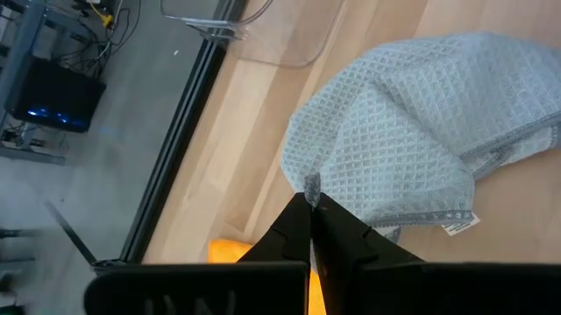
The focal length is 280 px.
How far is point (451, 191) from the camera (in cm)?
18.6
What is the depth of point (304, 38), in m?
0.334
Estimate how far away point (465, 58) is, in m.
0.198
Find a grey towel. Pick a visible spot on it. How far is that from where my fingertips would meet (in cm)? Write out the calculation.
Where the fingertips would meet: at (309, 209), depth ≈ 11.0 cm
Grey towel: at (412, 131), depth ≈ 20.0 cm
Forward = object depth − fingertip depth = 20.0 − 11.0 = 9.0 cm
Right of the fingertips ≈ 8.1 cm
Down from the fingertips ≈ -3.9 cm
Total distance = √(forward² + right² + down²) = √(9.0² + 8.1² + (-3.9)²) = 12.7 cm
